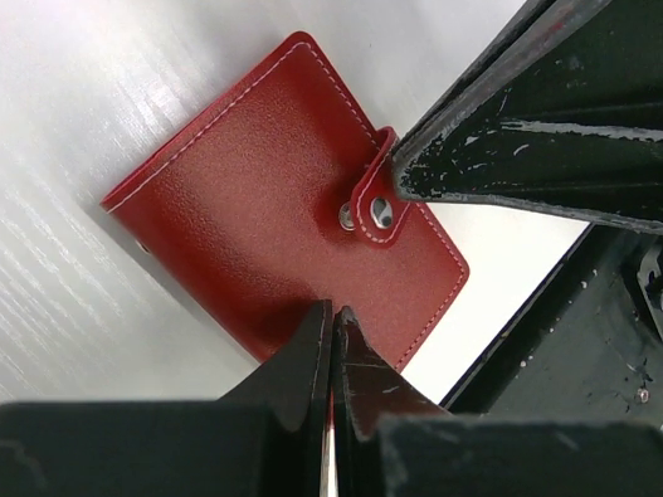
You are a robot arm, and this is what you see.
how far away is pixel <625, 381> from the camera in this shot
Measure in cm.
approximately 25.9 cm
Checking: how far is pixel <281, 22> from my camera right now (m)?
approximately 0.155 m
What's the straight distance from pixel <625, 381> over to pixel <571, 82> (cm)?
approximately 21.1 cm
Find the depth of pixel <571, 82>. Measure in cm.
approximately 11.0 cm
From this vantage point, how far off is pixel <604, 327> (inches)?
approximately 9.9 in
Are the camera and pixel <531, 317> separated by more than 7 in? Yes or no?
yes
